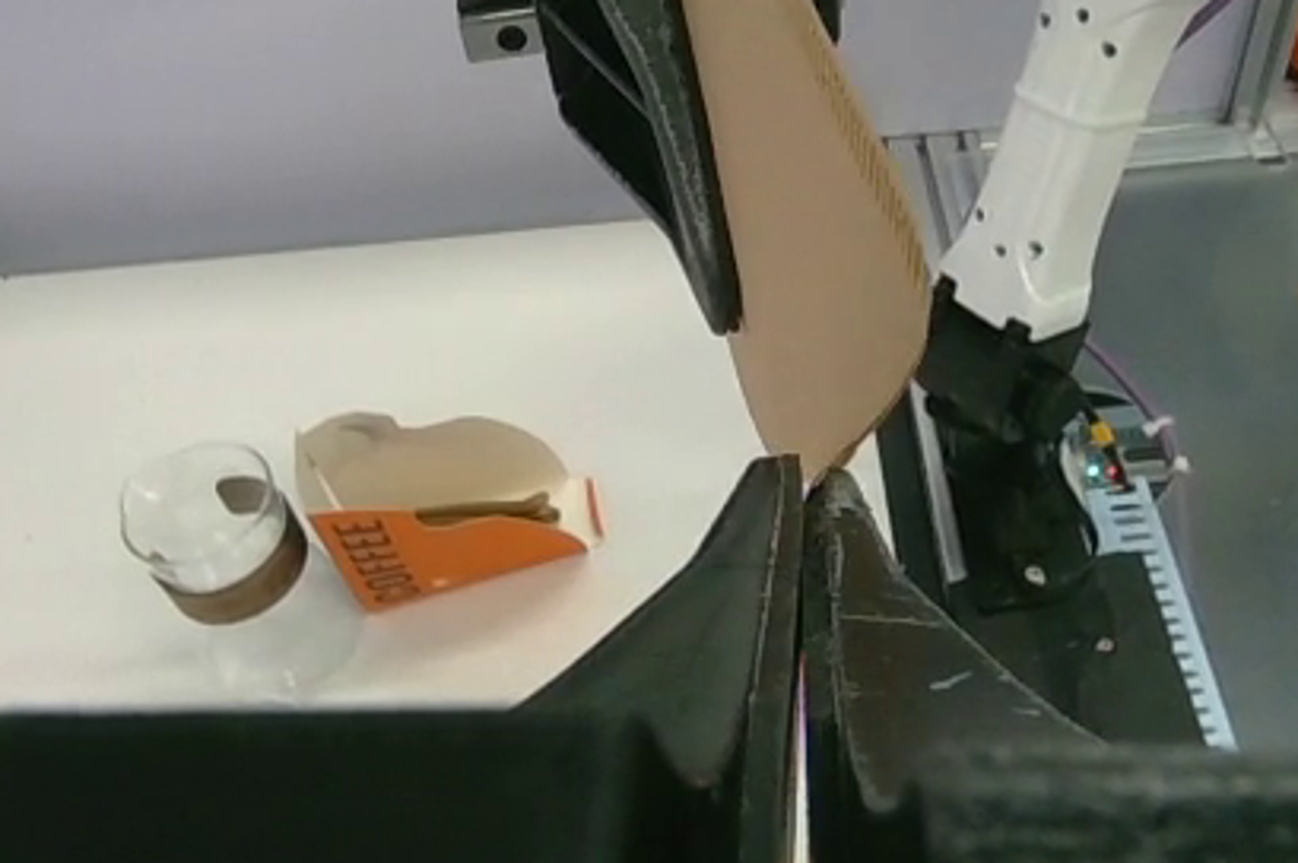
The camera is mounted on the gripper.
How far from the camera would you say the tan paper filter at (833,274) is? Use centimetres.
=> approximately 15.1 cm
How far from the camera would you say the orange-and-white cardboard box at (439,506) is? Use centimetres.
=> approximately 64.4 cm
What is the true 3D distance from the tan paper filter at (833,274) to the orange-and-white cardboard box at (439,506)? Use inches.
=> approximately 21.1 in
